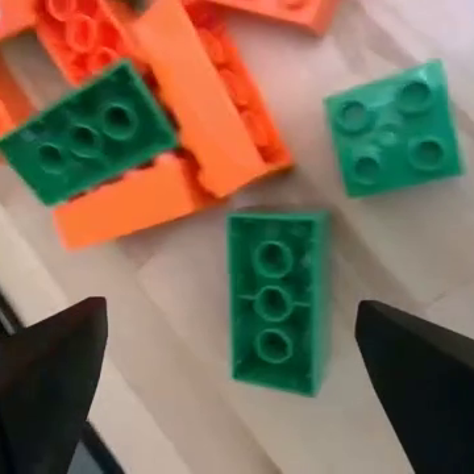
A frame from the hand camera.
Packing a shelf left to right in the order shown in the photo, does the green two-by-three block @ (275, 302) go in after or before the green square block @ (393, 128)?
Before
Which direction, left or right, must x grow across the image so that the green two-by-three block @ (275, 302) gets a larger x than the green square block @ (393, 128)?
Left
Printing this photo line by line beginning at the top, would the green two-by-three block @ (275, 302) start printing earlier than the green square block @ (393, 128)?
No
If you read the image row by row starting at the top edge, which of the green two-by-three block @ (275, 302) or the green square block @ (393, 128) comes up first?
The green square block
